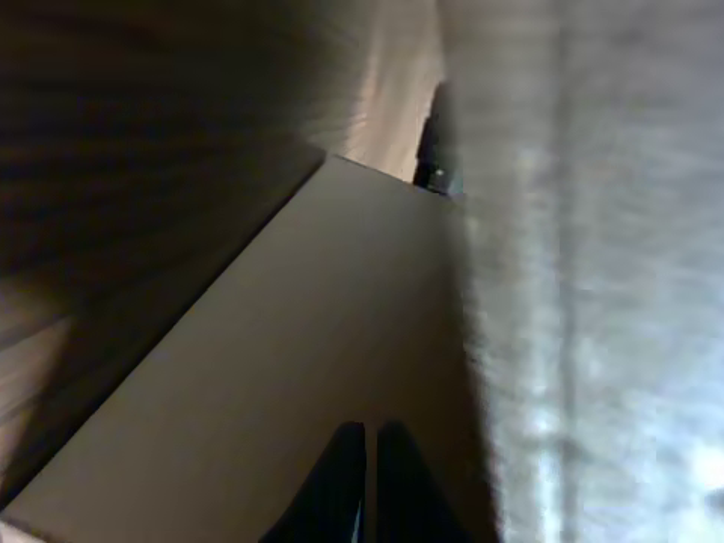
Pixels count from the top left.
what is distance of pixel (180, 334) to the camera
Round it.
Looks like 13 cm.
what is distance of pixel (361, 85) to the camera
Round it.
Looks like 26 cm.
what is distance of pixel (356, 275) to the camera
Round it.
Looks like 16 cm.
what is distance of pixel (42, 159) to the camera
Round it.
Looks like 7 cm.
